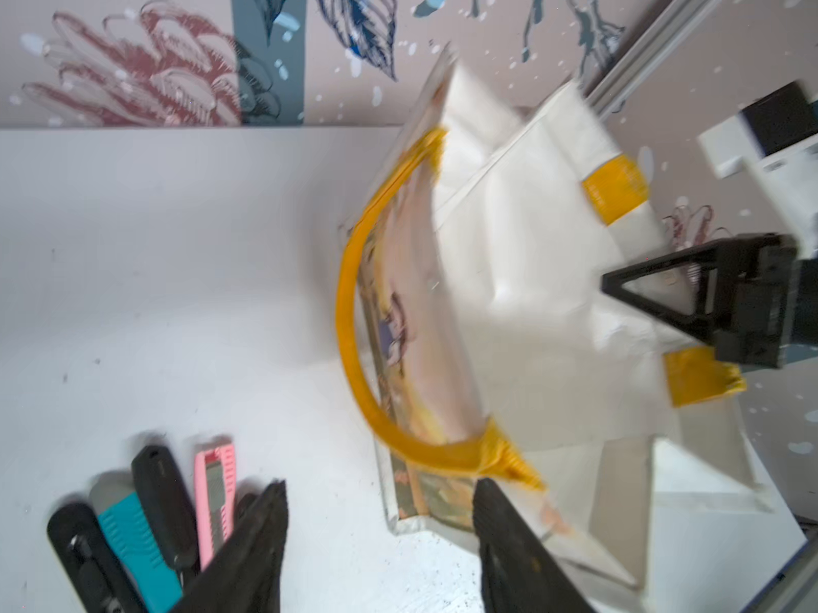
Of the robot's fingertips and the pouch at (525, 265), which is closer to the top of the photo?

The pouch at (525, 265).

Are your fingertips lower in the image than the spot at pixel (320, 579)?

No.

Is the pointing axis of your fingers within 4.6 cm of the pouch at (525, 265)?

No.

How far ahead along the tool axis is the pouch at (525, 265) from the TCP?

7.2 in.

